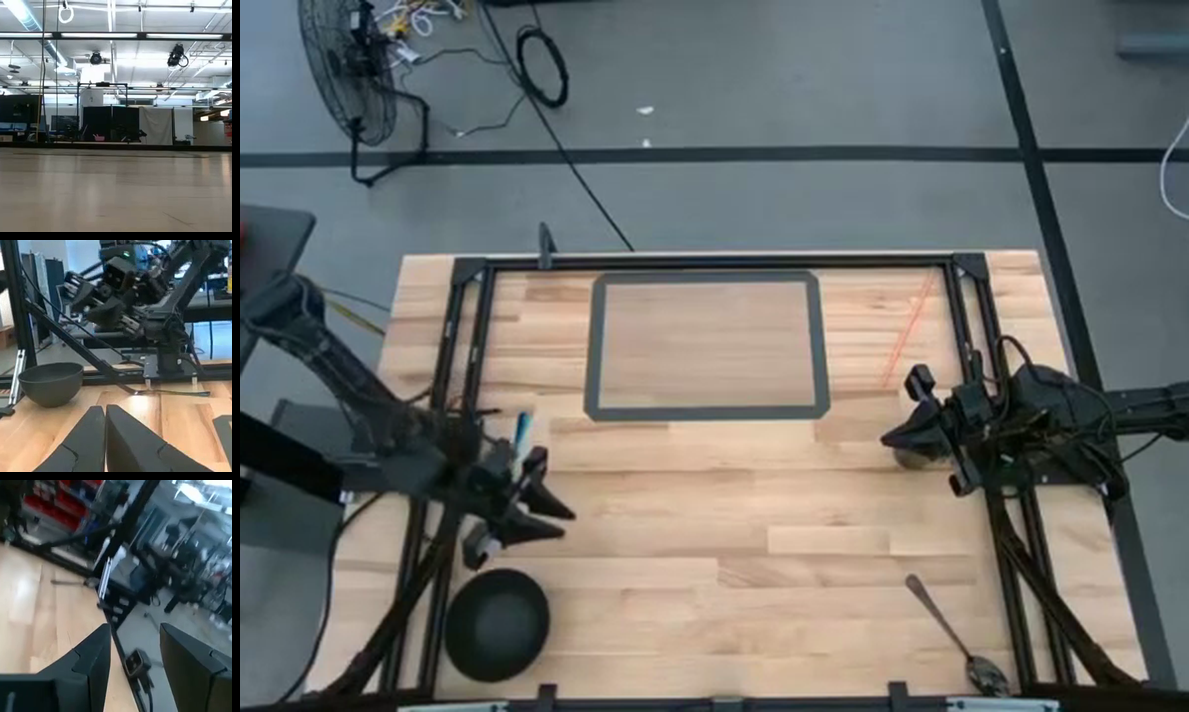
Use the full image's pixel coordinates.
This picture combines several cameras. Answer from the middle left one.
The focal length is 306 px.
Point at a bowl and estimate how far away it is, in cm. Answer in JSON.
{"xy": [51, 383], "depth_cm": 63.0}
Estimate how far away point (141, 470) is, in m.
0.064
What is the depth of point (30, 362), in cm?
80.8
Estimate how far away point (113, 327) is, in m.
0.593
